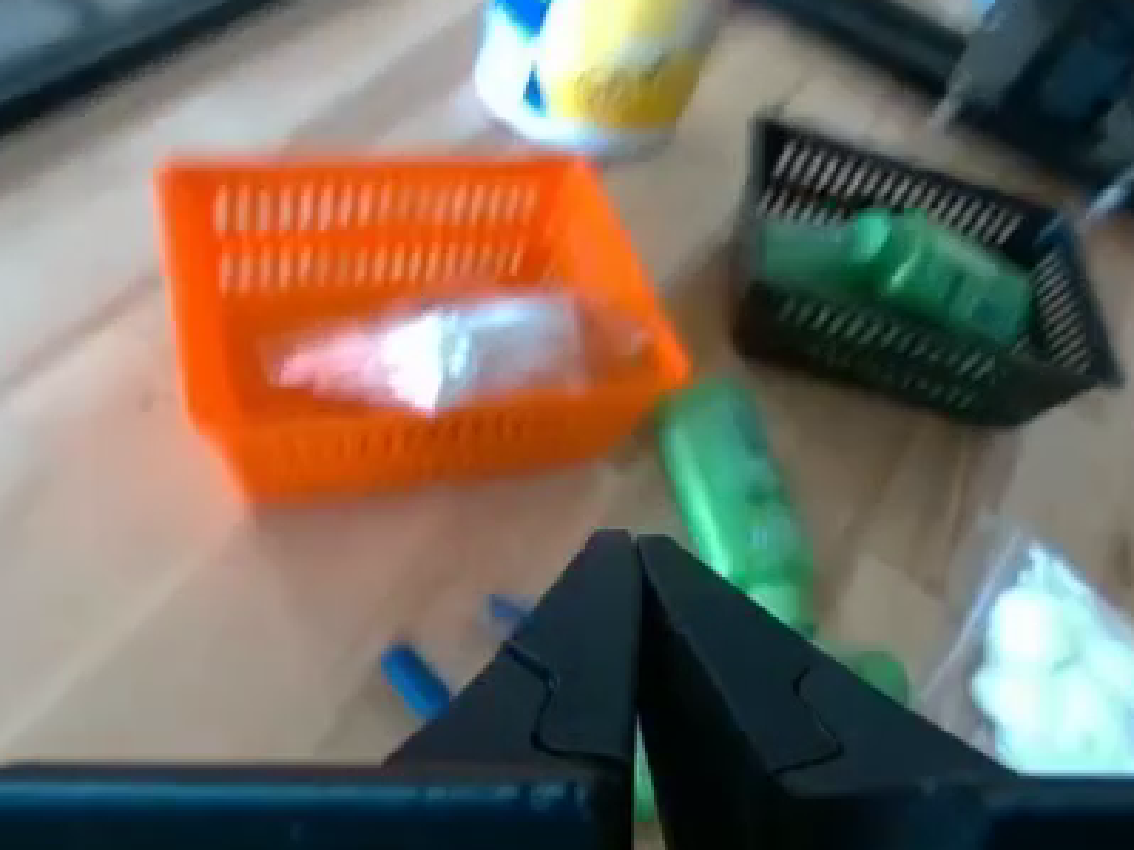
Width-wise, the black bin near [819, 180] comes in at 15.6 cm.
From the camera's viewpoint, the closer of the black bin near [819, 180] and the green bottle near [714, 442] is the green bottle.
